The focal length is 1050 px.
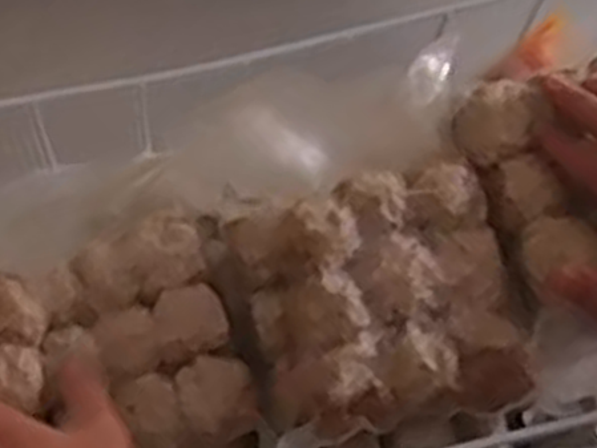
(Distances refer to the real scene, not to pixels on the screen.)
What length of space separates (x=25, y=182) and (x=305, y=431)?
231 mm

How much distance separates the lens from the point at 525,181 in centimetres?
53.7

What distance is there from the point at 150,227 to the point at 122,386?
0.09 m

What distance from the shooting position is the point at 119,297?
0.56m

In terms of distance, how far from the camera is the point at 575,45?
24.98 inches

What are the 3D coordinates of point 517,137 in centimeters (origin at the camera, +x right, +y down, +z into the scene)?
(11.2, -4.5, 55.1)

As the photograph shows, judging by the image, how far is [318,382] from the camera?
502 mm

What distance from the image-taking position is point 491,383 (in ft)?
1.68

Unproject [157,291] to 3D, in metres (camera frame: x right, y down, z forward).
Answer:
(-0.076, 0.036, 0.557)

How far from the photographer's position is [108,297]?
55.6 cm

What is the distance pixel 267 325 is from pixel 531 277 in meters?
0.14

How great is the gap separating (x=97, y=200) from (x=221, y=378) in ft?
0.44

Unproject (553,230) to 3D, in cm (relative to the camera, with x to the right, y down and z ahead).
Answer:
(12.4, 0.3, 52.6)

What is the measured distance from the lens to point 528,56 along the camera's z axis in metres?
0.64

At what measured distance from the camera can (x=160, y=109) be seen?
0.63 meters

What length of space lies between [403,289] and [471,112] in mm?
109

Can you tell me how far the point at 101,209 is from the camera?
596 millimetres

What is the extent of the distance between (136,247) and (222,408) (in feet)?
0.32
